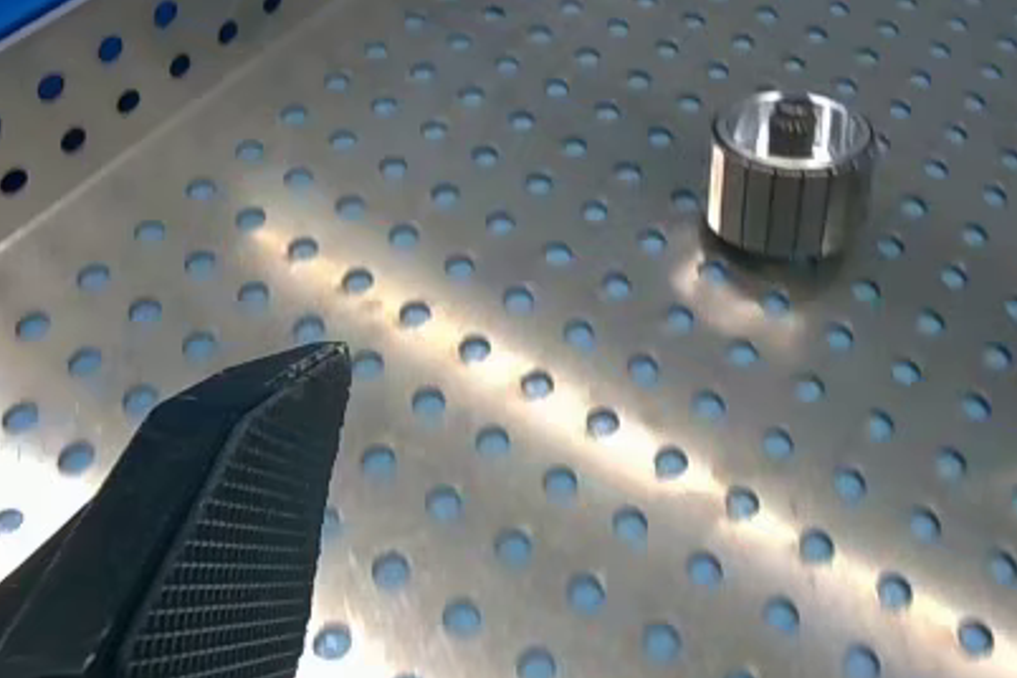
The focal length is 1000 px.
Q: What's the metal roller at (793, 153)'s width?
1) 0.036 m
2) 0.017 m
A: 1
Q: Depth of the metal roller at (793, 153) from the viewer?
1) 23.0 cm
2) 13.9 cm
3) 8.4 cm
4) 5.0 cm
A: 1
